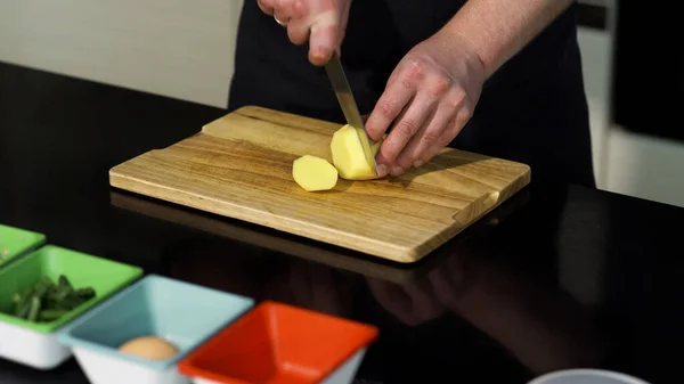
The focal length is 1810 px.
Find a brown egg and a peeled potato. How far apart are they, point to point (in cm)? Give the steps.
Brown egg: at (149, 348), depth ≈ 152.6 cm
Peeled potato: at (351, 155), depth ≈ 188.9 cm
Difference across the image ≈ 24.2 cm
Depth difference = 188.9 - 152.6 = 36.3 cm
Total distance = sqrt(difference across the image^2 + depth difference^2) = sqrt(24.2^2 + 36.3^2) = 43.6 cm
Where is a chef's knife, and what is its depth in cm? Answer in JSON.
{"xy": [349, 105], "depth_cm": 189.6}
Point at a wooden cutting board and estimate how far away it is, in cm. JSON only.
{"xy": [332, 217], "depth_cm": 182.4}
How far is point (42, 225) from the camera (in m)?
1.851
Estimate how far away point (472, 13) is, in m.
1.980
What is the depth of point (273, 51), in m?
2.234
